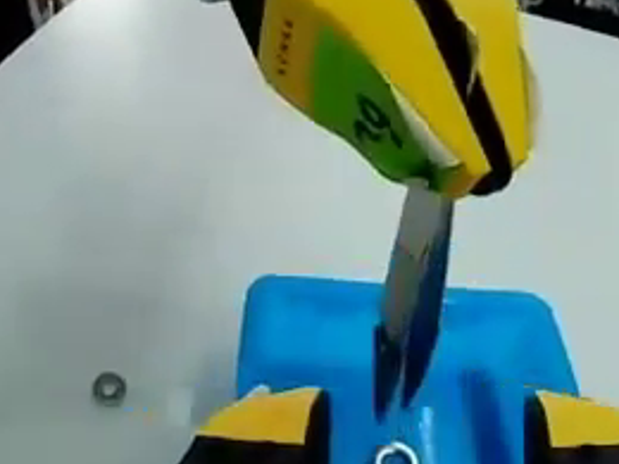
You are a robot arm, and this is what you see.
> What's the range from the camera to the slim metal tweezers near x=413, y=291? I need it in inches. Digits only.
4.1
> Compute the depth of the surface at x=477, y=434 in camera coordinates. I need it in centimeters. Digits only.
19.9
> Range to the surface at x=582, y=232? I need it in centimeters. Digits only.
30.6
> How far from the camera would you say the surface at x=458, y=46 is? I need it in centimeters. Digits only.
8.1
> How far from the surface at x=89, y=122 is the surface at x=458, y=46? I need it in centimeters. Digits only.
31.5
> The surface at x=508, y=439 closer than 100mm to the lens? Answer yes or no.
no
